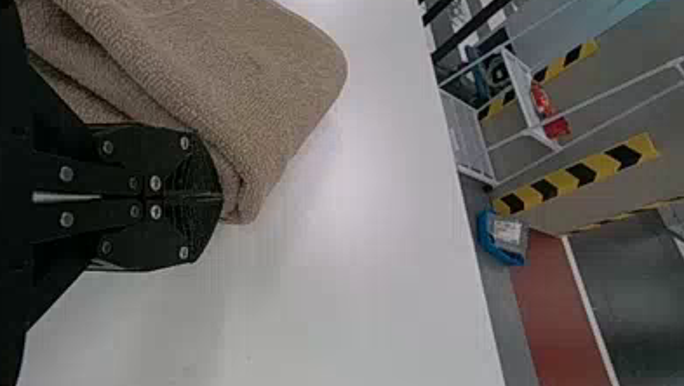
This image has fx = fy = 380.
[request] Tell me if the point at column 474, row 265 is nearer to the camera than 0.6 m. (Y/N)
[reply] Y
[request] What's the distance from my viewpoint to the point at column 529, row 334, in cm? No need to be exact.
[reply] around 189 cm
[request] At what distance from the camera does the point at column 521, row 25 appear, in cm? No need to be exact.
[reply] around 233 cm
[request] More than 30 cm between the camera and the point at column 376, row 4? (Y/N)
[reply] Y
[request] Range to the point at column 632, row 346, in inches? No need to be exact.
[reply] around 105 in
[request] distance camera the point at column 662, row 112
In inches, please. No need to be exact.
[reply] around 63 in
